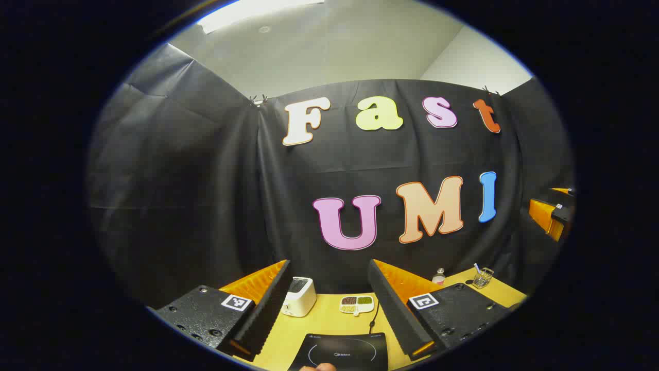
Input: I'd like to know which is nearer the camera: the surface at (247,162) or the white toaster at (298,296). Reply in plain English.
Output: Comparing the surface at (247,162) and the white toaster at (298,296), the smaller distance from the camera belongs to the white toaster at (298,296).
Input: Looking at this photo, is the surface at (339,113) or the surface at (329,311) farther from where the picture was taken? Reply in plain English.
Output: Between the surface at (339,113) and the surface at (329,311), the one lying at greater depth is the surface at (339,113).
Input: what's the real distance the surface at (411,140) to the white toaster at (298,296)
Measure in meters. Reply in plain English.
Output: The straight-line distance between the surface at (411,140) and the white toaster at (298,296) is 0.902 m.
Input: What's the distance to the surface at (246,195) from the camera position, in meters? Reply in plain English.
Output: The estimated depth of the surface at (246,195) from the camera is 0.728 m.
Input: Could you estimate how far the surface at (411,140) is from the camera, in meters? Reply in plain English.
Output: The surface at (411,140) sits 0.682 m from the camera.
Input: i need the depth for the surface at (381,137)
Measure in meters. Reply in plain English.
Output: The surface at (381,137) has a depth from the camera of 0.714 m.
Input: What distance separates the surface at (292,286) from the camera, in meters? Reply in plain English.
Output: Relative to the camera, the surface at (292,286) sits at a depth of 0.576 m.
